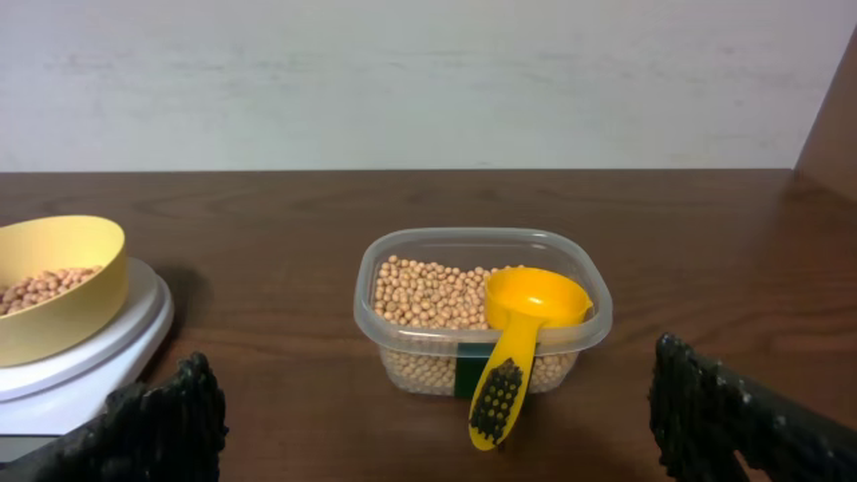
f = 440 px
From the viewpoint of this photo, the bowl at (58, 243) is 32.1 cm away.
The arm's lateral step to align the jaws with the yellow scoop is 7.6 cm to the right.
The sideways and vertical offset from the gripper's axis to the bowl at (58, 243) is 27.4 cm to the left and 6.5 cm down.
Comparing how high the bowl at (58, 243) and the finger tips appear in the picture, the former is higher.
